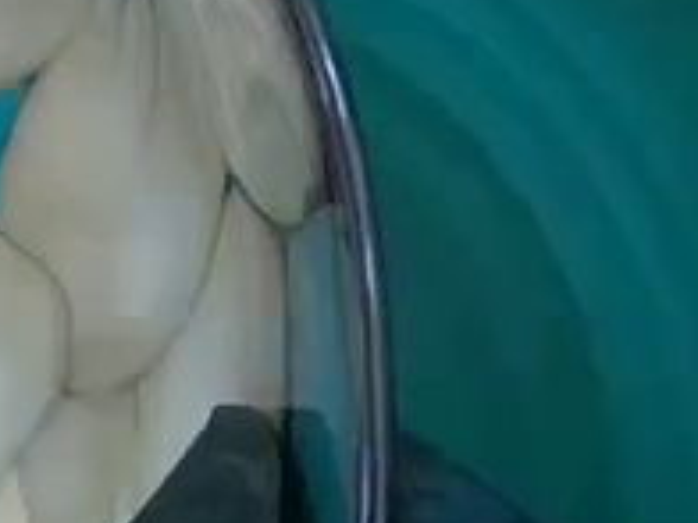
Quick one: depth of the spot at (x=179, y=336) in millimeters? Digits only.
123

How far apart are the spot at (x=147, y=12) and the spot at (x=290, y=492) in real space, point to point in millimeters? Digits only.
65

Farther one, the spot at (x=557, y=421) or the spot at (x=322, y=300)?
spot at (x=557, y=421)

